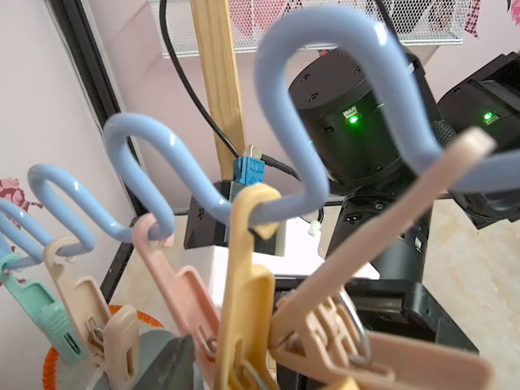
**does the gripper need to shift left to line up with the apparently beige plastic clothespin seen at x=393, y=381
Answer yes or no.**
no

